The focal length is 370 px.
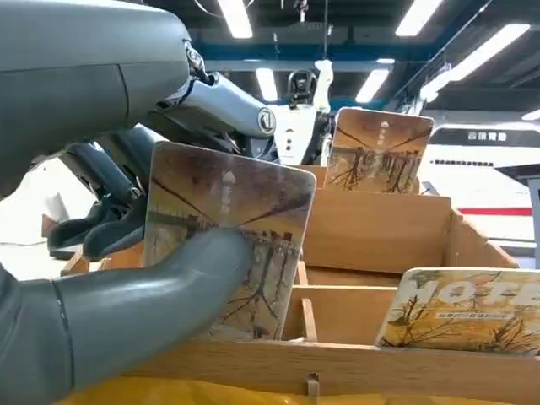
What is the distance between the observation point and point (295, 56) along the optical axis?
4306 mm

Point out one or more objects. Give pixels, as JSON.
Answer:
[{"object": "brown printed card", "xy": [231, 207]}]

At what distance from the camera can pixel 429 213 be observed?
0.252 meters

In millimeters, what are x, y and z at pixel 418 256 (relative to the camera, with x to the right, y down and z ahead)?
(100, 37, 261)

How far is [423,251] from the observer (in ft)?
0.851

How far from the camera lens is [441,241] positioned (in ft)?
0.840

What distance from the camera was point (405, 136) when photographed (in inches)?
9.36

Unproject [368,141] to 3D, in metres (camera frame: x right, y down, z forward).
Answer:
(0.062, -0.039, 0.242)

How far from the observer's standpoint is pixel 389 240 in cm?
26.0

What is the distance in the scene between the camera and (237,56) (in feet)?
14.095

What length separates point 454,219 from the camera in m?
0.249
